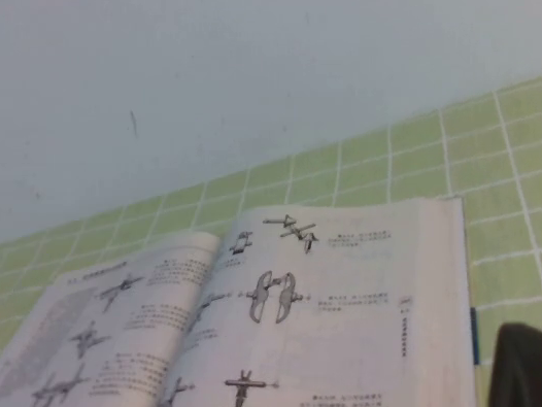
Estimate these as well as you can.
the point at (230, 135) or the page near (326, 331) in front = The page near (326, 331).
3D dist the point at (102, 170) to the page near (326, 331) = 14 in.
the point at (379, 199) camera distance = 20 in.
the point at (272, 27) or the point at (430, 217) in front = The point at (430, 217).
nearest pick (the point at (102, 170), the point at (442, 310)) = The point at (442, 310).
